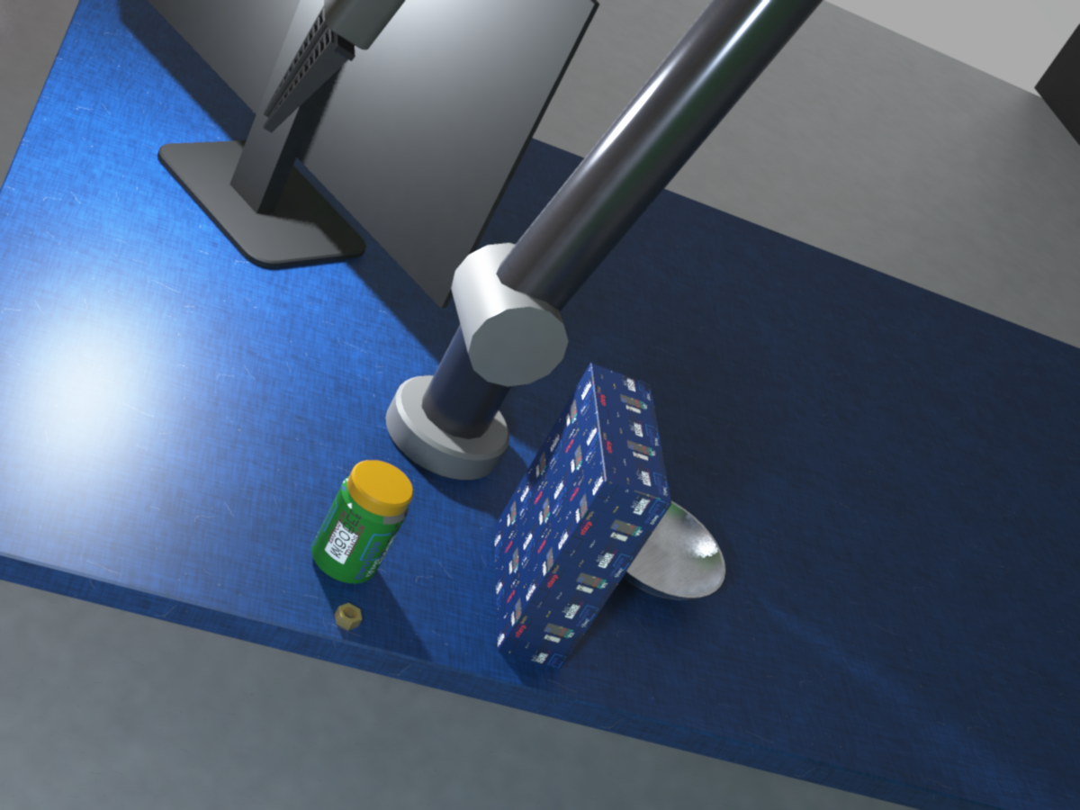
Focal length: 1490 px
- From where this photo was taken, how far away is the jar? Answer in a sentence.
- The estimated depth of the jar from the camera is 124 centimetres.
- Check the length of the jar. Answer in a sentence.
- The longest visible dimension of the jar is 11 centimetres.
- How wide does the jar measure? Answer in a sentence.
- Width-wise, the jar comes in at 6 centimetres.
